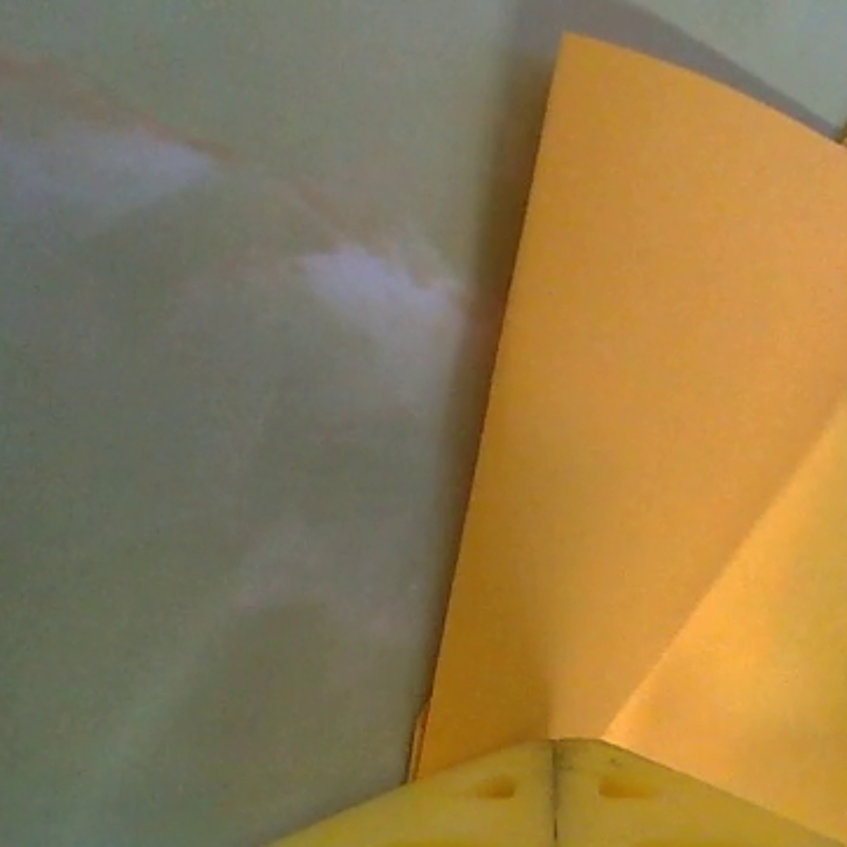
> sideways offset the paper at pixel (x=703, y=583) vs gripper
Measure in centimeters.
Right 1.7 cm.
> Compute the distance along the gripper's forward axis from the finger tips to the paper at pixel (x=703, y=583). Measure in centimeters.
1.6 cm.
